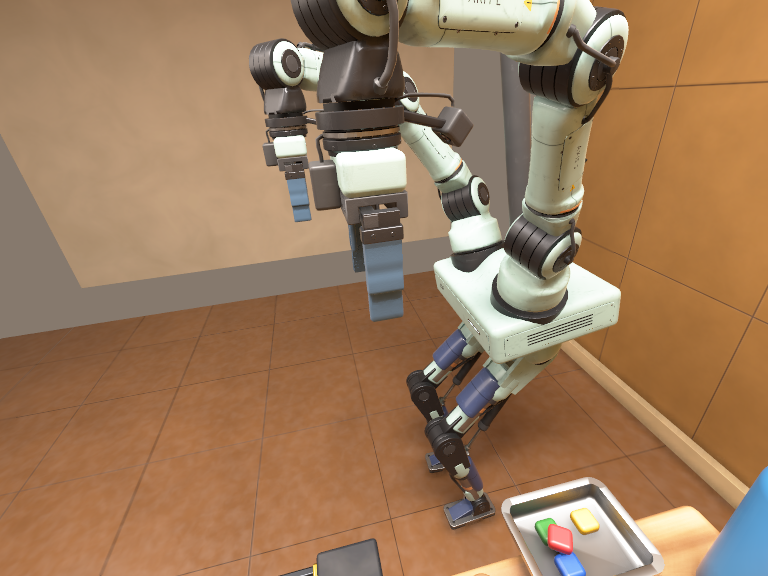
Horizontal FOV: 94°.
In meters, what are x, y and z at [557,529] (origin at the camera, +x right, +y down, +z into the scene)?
(0.186, 0.259, 0.382)

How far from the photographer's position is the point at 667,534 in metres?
0.398

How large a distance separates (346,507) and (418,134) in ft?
3.919

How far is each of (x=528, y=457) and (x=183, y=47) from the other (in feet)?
10.307

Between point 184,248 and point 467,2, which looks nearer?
point 467,2

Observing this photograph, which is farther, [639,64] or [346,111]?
[639,64]

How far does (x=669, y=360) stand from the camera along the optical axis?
4.306 feet

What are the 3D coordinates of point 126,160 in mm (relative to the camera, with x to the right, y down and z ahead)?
(-1898, -940, 2630)

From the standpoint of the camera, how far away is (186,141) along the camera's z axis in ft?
8.719

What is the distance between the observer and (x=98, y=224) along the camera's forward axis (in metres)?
2.779

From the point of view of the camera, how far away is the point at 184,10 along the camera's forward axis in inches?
91.67

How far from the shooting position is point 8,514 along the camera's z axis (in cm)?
128.2

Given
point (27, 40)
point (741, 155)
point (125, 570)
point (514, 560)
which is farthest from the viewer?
point (27, 40)

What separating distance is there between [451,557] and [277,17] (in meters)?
3.140

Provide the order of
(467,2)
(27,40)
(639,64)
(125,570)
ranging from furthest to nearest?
(27,40) > (639,64) > (125,570) > (467,2)

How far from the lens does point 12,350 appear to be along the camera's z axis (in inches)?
87.19

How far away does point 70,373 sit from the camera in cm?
197.5

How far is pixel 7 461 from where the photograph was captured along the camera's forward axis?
1485 mm

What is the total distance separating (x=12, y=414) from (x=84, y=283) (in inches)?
60.95

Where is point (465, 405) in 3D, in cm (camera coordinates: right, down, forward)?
(20.9, 30.2, 91.7)

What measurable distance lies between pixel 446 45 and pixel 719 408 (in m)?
1.479

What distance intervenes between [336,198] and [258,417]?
5.113ft

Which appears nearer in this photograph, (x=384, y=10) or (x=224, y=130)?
(x=384, y=10)
